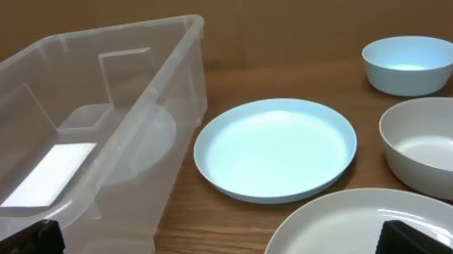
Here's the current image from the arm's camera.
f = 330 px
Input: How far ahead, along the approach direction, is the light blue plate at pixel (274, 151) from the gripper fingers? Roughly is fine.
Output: About 28 centimetres
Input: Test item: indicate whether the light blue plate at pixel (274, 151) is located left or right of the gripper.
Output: Right
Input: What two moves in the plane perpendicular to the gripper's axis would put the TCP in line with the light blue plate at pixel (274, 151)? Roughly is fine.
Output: Right by 7 centimetres / down by 13 centimetres
